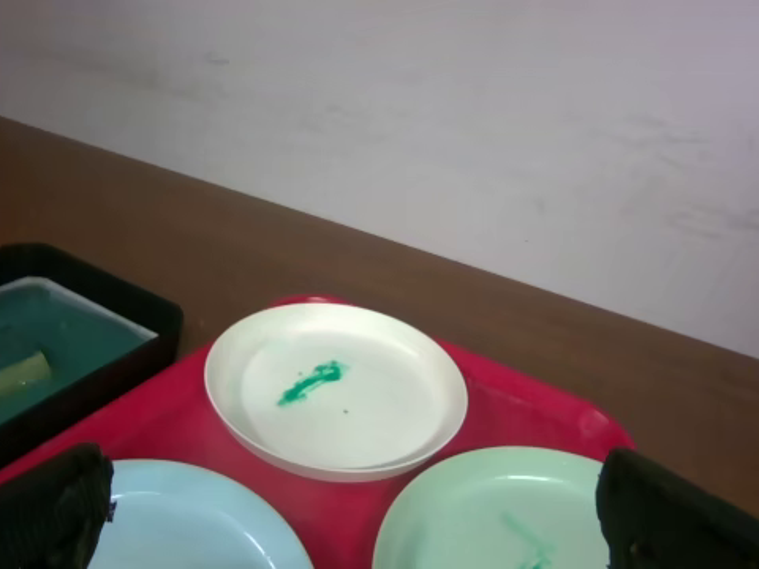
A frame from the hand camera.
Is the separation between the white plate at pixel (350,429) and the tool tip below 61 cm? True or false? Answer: true
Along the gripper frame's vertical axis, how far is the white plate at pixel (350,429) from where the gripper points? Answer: down by 16.7 cm
